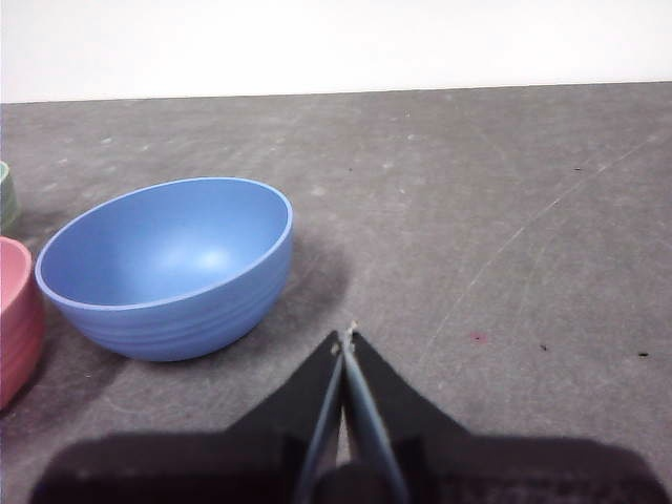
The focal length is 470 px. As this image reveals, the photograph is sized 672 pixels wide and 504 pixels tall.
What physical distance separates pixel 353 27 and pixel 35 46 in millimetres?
567

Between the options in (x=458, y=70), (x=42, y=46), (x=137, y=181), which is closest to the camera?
(x=137, y=181)

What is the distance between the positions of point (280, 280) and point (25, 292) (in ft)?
0.44

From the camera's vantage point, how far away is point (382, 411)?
8.6 cm

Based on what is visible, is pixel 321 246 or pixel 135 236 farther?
pixel 321 246

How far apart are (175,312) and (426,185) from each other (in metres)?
0.29

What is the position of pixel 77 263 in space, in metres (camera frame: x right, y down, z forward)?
(-0.169, 0.008, 0.302)

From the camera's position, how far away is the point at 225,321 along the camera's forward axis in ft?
0.85

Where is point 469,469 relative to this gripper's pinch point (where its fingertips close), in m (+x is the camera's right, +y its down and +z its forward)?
(0.014, -0.001, -0.080)

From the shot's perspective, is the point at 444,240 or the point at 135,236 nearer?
the point at 135,236

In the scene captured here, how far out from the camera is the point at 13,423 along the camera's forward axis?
26.7 cm

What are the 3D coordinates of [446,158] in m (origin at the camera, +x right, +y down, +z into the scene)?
(0.110, -0.100, 0.510)

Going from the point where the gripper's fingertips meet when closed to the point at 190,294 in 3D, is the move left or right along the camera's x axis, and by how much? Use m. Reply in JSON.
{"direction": "left", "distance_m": 0.076}

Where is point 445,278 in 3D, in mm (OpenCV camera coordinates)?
(72, 20, 338)

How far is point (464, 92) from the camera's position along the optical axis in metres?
0.69

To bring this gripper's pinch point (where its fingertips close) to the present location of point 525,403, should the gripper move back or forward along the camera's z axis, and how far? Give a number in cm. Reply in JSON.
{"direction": "forward", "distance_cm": 11.3}

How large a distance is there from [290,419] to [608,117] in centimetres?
60.7

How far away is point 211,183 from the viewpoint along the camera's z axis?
13.69 inches

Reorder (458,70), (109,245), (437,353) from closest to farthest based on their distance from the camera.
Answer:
(437,353) → (109,245) → (458,70)

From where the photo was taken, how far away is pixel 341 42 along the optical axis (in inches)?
28.37

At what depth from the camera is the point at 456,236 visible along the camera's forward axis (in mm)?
382

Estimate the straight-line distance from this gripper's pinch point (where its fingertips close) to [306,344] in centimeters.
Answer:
16.9

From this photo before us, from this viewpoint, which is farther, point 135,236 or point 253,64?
point 253,64

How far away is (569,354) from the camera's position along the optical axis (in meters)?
0.27

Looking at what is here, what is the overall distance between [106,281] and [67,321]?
5.1 centimetres

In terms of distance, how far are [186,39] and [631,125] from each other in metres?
0.65

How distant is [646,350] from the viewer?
0.878 ft
